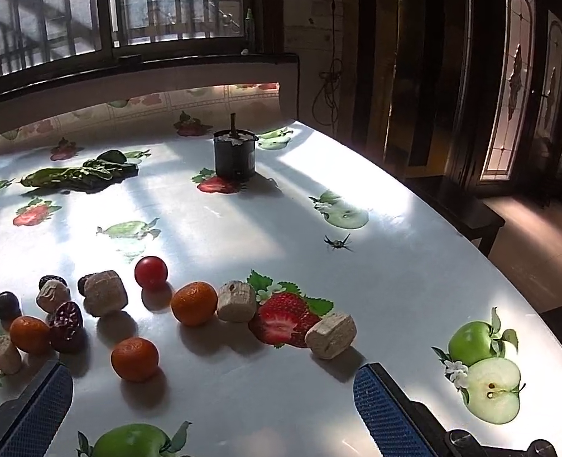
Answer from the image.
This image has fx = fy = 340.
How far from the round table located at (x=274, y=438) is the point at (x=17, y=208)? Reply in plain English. It's about 469mm.
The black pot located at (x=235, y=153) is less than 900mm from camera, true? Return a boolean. True
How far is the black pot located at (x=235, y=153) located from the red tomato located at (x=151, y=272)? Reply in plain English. Estimated: 239mm.
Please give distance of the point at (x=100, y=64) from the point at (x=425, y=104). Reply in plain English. I'd say 1344mm.
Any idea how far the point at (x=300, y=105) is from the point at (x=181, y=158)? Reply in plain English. approx 1080mm
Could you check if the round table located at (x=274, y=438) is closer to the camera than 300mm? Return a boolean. True
